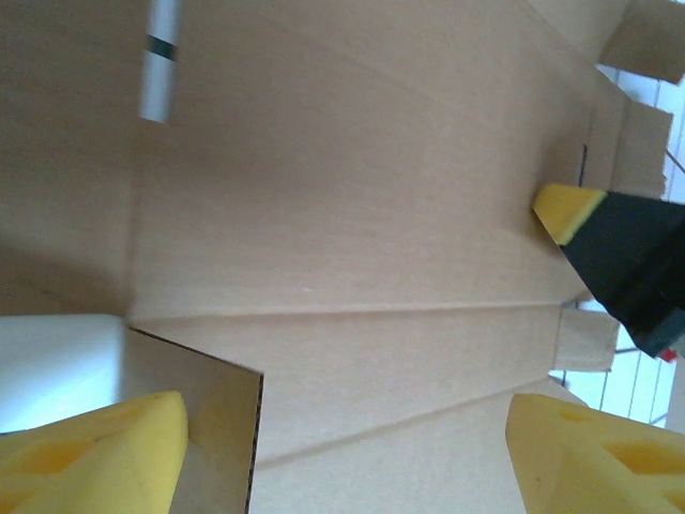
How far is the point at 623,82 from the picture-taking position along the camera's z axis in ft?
1.041

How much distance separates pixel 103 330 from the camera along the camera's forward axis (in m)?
0.108

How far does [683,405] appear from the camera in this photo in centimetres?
58.1

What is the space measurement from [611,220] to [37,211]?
236 mm

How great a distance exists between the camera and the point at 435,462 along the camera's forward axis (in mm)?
215

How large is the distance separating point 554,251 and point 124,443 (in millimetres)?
273

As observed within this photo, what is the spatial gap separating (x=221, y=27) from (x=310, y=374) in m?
0.115

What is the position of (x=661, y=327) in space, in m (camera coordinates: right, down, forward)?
(0.144, 0.030, 0.187)

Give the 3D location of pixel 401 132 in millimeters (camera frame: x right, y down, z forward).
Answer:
(25, -51, 169)

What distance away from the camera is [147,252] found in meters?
0.112

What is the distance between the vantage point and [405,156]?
0.565 feet

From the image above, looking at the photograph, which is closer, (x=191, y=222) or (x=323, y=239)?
(x=191, y=222)

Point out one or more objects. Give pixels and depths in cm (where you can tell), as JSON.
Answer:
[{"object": "cardboard", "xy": [353, 193], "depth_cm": 15.7}, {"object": "dark band", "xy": [162, 47]}]

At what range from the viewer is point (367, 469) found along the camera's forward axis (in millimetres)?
182

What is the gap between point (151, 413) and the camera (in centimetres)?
7.9

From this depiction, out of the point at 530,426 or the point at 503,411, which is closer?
the point at 530,426

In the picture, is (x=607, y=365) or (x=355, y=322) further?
(x=607, y=365)
